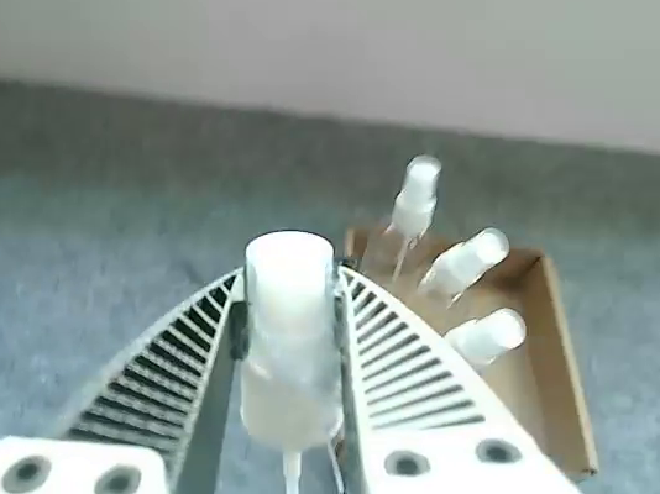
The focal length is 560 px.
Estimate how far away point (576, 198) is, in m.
0.51
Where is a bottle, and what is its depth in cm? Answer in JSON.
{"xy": [481, 340], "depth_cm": 27.0}
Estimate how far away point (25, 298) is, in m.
0.41
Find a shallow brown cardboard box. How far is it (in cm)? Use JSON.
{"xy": [537, 377], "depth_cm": 39.6}
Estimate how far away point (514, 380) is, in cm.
39.4
